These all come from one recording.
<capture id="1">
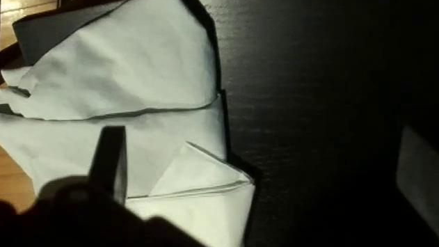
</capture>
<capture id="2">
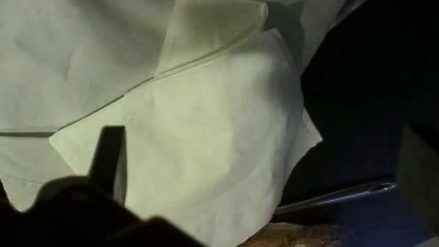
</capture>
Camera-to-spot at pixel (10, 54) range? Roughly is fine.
0.29 meters
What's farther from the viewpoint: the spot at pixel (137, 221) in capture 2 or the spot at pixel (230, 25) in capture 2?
The spot at pixel (230, 25) in capture 2
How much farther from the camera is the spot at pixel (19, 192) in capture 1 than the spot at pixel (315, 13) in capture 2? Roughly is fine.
1.09 meters
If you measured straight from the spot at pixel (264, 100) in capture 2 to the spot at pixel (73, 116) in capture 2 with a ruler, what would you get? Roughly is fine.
0.13 meters
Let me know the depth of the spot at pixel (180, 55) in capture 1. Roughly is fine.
0.37 meters
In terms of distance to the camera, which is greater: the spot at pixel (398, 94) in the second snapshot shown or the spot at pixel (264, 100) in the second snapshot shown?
The spot at pixel (398, 94) in the second snapshot shown
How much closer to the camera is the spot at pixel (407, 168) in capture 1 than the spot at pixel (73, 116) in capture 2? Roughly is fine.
0.17 meters
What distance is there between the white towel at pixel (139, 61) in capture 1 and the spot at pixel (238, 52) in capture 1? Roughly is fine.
0.07 meters
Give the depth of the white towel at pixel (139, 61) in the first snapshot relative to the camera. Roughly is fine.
0.37 meters
